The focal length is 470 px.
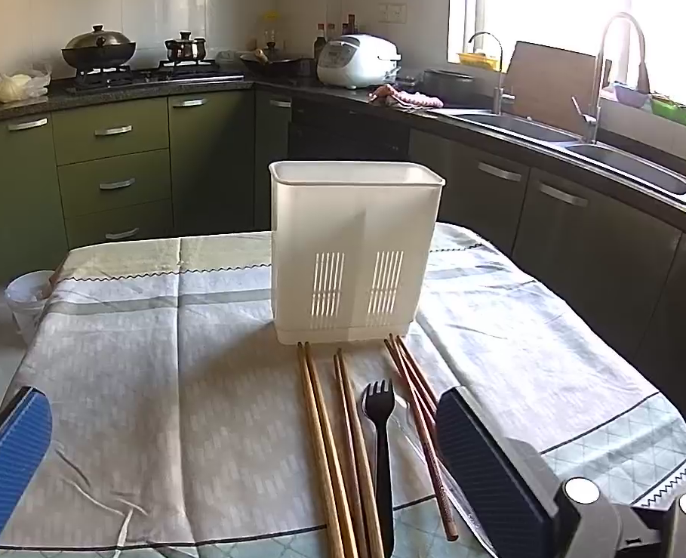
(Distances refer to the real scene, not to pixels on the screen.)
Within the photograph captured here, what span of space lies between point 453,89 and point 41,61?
1774 mm

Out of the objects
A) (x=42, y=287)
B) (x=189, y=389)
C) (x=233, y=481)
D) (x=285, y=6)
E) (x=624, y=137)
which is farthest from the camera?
(x=285, y=6)

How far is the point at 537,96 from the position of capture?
140.8 cm

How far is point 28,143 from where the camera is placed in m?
1.33

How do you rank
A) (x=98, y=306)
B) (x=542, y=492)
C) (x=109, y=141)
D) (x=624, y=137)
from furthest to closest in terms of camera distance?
(x=109, y=141) → (x=624, y=137) → (x=98, y=306) → (x=542, y=492)

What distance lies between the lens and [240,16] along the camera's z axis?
216.0 cm

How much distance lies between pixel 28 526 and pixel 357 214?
13.11 inches

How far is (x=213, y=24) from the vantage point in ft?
6.83

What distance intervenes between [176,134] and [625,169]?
1621mm

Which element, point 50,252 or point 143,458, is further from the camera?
point 50,252

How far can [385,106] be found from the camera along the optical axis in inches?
51.63

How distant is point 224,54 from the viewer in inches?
84.93

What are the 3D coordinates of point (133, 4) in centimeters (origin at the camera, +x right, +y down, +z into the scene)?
(-93.4, -132.3, 177.4)

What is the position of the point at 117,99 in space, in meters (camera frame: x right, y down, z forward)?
(-0.815, -0.677, 1.489)

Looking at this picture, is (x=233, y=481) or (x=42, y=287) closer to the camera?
(x=233, y=481)

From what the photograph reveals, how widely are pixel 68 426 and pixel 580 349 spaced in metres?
0.50

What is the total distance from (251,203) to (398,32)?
1.04 meters

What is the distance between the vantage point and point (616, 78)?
4.168 feet

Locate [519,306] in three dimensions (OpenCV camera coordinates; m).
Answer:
(0.214, 0.033, 0.531)

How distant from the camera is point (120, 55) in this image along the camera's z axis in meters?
1.58

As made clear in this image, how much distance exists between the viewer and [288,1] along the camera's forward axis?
85.80 inches

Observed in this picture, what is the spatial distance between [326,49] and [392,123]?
615 millimetres

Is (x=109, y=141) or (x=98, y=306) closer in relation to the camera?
(x=98, y=306)
